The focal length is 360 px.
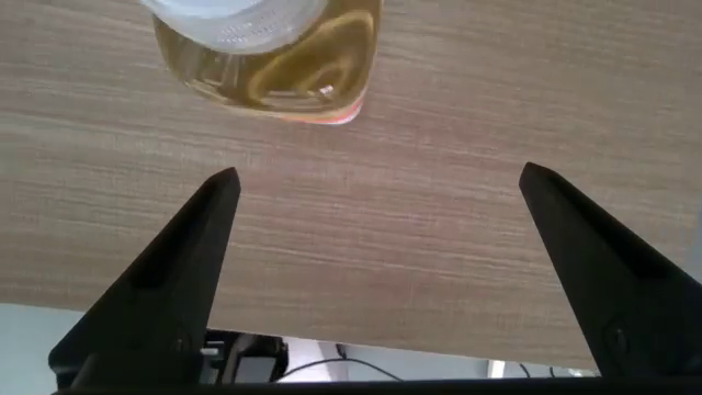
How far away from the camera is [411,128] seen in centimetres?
22.0

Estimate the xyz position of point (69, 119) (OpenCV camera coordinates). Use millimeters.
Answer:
(-178, -50, 226)

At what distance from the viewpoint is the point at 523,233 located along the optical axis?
22.7cm

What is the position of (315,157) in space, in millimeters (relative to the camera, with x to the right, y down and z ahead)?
(-21, -25, 225)

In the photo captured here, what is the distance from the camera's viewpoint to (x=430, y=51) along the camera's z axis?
21.4 cm

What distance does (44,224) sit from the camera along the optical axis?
0.771ft

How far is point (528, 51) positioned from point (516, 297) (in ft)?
0.51

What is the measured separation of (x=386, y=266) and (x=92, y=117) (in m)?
0.21

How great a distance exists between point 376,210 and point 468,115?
0.08 metres

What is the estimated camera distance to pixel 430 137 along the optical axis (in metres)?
0.22

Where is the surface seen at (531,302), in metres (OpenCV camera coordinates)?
(0.119, 0.069, 0.233)

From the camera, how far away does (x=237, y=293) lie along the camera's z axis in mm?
237

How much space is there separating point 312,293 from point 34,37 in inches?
9.27

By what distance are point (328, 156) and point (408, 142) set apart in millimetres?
50

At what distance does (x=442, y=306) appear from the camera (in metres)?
0.23

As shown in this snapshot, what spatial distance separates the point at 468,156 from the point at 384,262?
8.6cm

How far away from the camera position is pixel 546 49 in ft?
0.69

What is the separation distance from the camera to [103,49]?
8.67 inches
